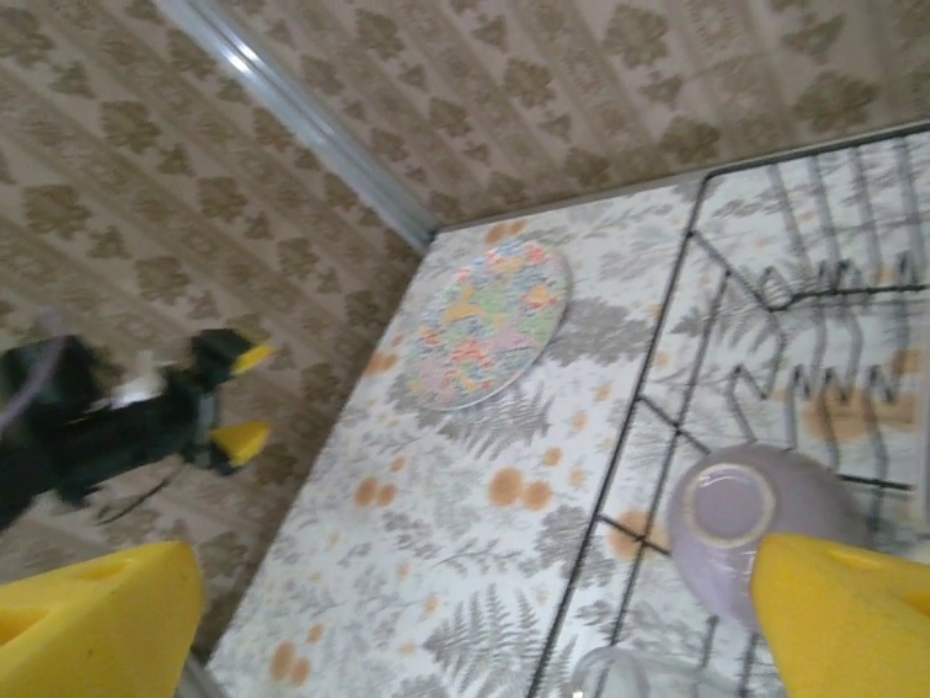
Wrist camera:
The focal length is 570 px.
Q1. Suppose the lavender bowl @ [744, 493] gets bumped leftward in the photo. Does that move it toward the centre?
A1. Yes.

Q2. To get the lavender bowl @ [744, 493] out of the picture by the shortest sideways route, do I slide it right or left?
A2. Right.

